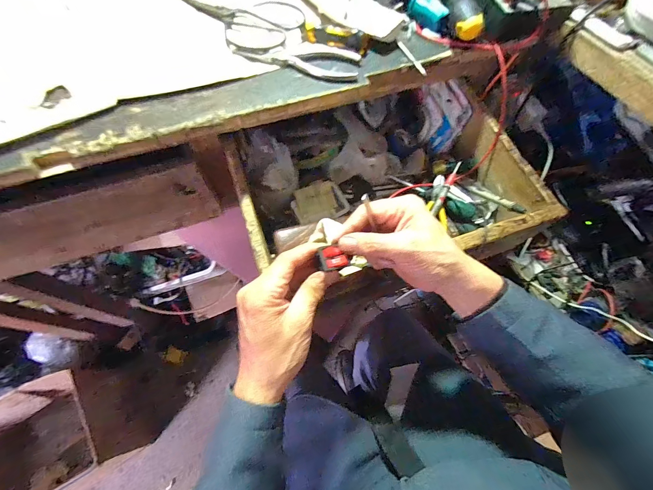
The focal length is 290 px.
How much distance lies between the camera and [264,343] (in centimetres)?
24.0

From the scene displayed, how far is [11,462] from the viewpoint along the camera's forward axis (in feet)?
2.368

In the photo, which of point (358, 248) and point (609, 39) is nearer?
point (358, 248)

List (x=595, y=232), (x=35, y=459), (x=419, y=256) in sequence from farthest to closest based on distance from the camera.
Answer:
(x=35, y=459)
(x=595, y=232)
(x=419, y=256)

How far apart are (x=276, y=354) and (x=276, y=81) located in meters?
0.298

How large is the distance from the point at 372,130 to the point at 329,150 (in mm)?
79

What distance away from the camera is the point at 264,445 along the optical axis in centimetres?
24.4

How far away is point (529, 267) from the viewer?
25.59 inches

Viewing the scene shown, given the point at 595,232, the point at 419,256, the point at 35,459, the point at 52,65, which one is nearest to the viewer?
the point at 419,256

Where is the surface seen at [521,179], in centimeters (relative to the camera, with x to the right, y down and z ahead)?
(27.5, -9.2, 40.5)

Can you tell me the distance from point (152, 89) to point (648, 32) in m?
0.584

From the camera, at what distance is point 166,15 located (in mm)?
383

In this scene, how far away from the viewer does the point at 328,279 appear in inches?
10.89

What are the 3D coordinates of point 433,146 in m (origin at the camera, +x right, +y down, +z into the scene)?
(0.189, -0.174, 0.505)

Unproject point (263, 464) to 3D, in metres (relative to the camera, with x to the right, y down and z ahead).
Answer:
(-0.053, 0.185, 0.242)

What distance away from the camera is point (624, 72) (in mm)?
356

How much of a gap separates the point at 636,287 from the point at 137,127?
891mm

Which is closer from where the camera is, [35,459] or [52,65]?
[52,65]

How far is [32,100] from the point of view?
312 millimetres

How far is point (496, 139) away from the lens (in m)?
0.425

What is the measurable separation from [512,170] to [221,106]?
0.399 m

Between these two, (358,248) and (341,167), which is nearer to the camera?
(358,248)

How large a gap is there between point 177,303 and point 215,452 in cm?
67.7
